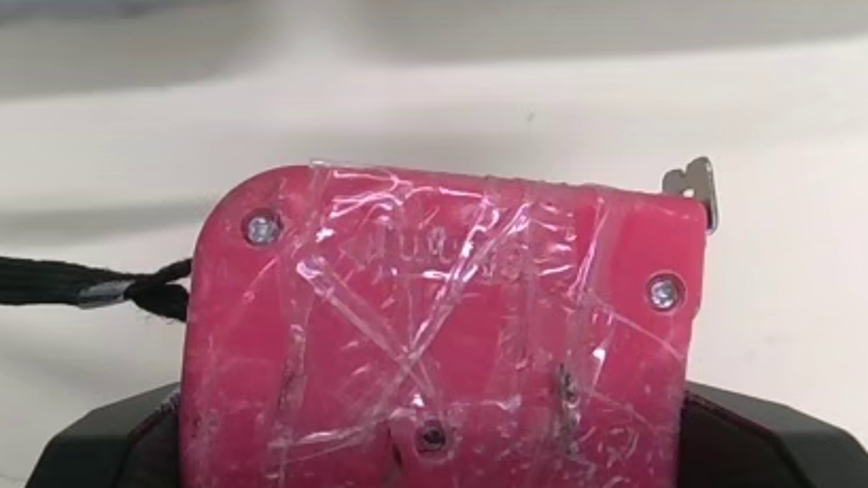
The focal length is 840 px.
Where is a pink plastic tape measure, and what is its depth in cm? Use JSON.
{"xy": [434, 378], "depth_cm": 8.9}
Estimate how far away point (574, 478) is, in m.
0.090
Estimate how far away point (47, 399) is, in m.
0.154
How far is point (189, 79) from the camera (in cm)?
15.2
